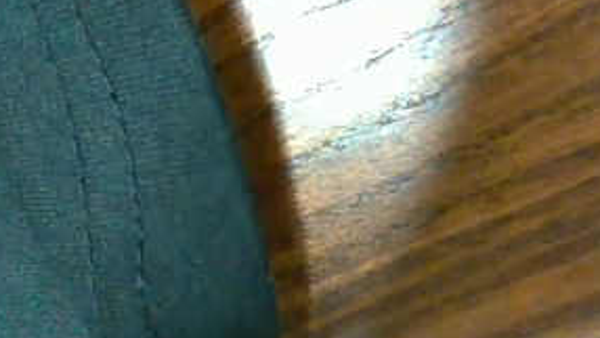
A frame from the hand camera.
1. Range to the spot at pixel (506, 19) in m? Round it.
0.07 meters
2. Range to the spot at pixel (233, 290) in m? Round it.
0.08 meters
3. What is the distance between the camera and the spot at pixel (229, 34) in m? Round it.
0.07 meters
